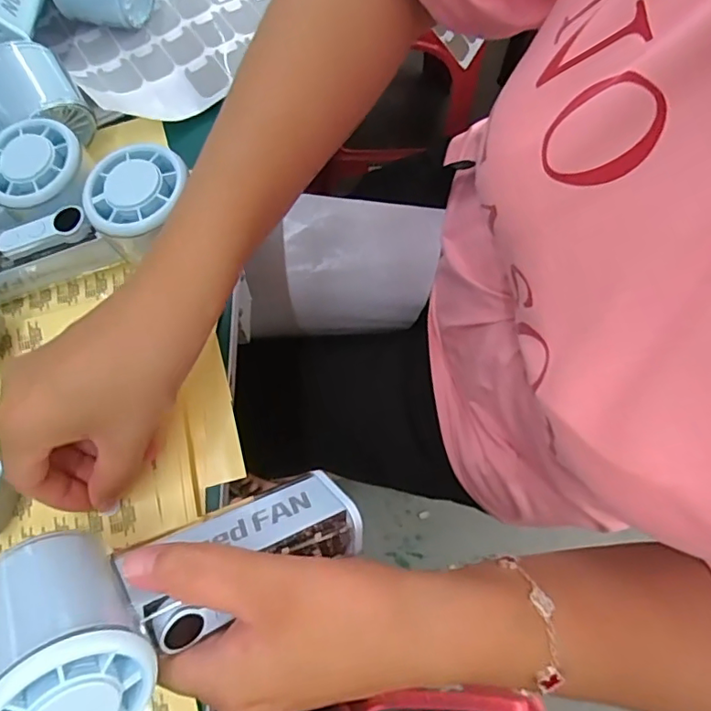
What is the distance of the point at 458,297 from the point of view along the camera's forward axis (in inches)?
17.10

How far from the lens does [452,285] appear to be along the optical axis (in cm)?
44.2

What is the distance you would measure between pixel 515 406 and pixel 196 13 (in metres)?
0.383

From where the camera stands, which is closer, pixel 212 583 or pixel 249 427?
pixel 212 583

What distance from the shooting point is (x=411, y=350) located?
543 mm

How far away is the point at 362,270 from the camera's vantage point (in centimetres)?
49.6

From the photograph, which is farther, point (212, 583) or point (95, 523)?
point (95, 523)

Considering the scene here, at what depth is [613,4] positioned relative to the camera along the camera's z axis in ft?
0.637

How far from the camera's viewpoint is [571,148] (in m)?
0.214

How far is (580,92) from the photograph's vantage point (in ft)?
0.691

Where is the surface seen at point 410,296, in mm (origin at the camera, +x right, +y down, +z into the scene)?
(47, -58, 503)

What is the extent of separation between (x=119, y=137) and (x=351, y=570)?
1.012 ft

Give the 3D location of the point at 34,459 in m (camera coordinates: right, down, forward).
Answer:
(-0.138, 0.044, 0.219)

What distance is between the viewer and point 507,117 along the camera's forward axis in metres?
0.245

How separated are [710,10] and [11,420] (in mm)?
284

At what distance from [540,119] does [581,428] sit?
0.427ft

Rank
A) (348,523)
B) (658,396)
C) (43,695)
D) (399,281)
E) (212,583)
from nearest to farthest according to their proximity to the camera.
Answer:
(43,695)
(212,583)
(658,396)
(348,523)
(399,281)

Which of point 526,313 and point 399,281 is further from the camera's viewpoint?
point 399,281

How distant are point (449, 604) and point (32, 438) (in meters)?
0.178

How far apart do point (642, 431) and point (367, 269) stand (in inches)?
12.13

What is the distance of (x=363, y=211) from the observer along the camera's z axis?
481 mm

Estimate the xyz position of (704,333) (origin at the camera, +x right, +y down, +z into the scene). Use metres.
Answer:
(0.116, -0.010, 0.201)

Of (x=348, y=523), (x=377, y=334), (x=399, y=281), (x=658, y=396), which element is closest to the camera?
(x=658, y=396)
